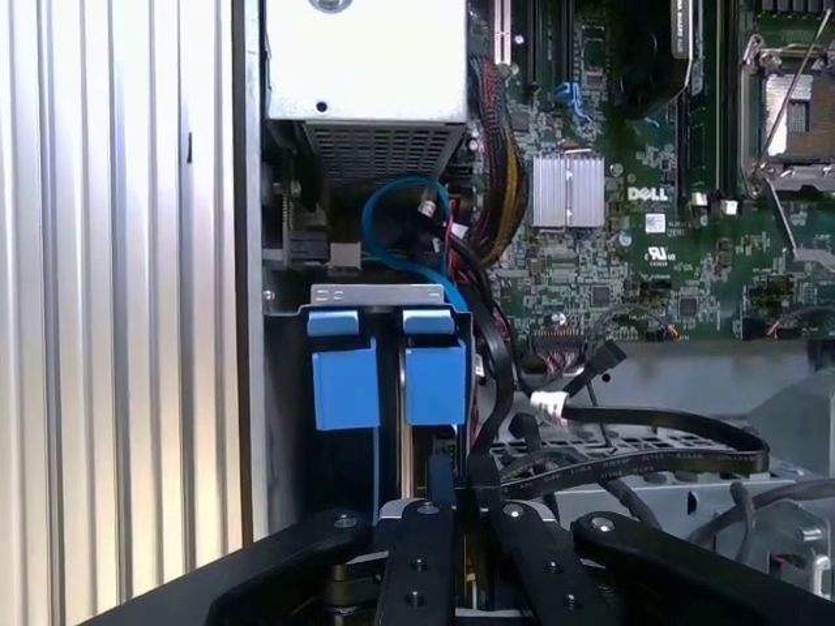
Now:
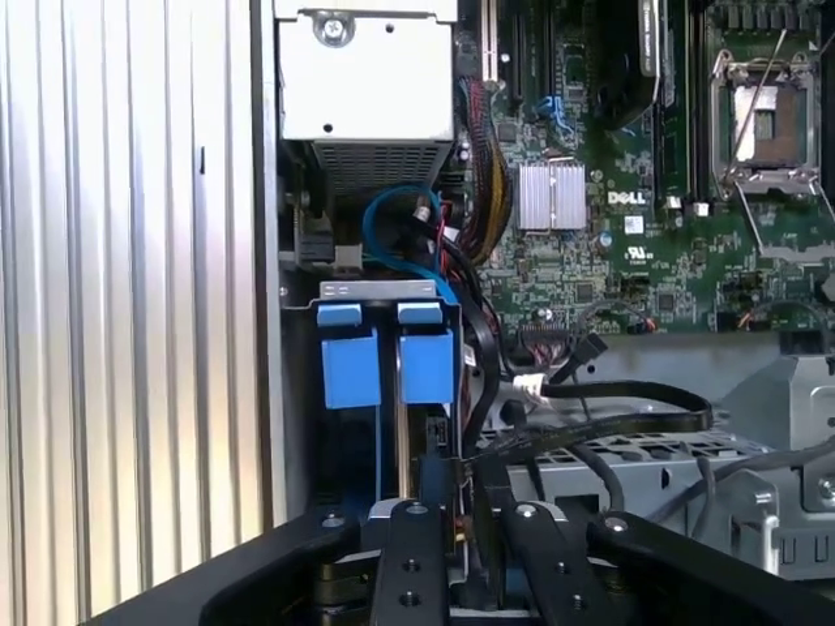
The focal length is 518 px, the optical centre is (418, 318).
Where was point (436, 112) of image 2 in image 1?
[447, 88]
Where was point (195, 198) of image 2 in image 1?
[181, 190]
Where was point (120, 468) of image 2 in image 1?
[99, 480]
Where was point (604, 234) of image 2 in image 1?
[623, 232]
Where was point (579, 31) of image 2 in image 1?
[600, 12]
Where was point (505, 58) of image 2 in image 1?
[519, 39]
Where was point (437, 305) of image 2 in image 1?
[448, 314]
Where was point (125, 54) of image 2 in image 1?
[106, 31]
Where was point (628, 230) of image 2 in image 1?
[649, 228]
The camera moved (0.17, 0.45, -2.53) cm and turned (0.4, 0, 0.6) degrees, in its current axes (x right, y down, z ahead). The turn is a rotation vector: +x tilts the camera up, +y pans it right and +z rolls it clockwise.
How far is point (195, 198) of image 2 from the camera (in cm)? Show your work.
In image 1: (181, 190)
Lens distortion: small
Corrected for the turn = (181, 190) rotated by (-0.4, 0, -0.6) degrees = (180, 196)
Parallax in x = 180 - 195 = -15 px
Pixels from centre = 180 - 418 = -238 px
Depth = (focal length × move right - pixels from centre × move ahead) / parallax = (518 × 0.17 - (-238) × (-2.53)) / (-15) = (88.06 - 602.14) / (-15) = -514.08 / (-15) = 34.3 cm
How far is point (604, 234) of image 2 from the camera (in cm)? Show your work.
In image 1: (623, 232)
Lens distortion: small
Corrected for the turn = (623, 232) rotated by (-0.4, 0, -0.6) degrees = (622, 234)
Parallax in x = 622 - 604 = 18 px
Pixels from centre = 622 - 418 = 204 px
Depth = (focal length × move right - pixels from centre × move ahead) / parallax = (518 × 0.17 - 204 × (-2.53)) / 18 = (88.06 - (-516.12)) / 18 = 604.18 / 18 = 33.6 cm
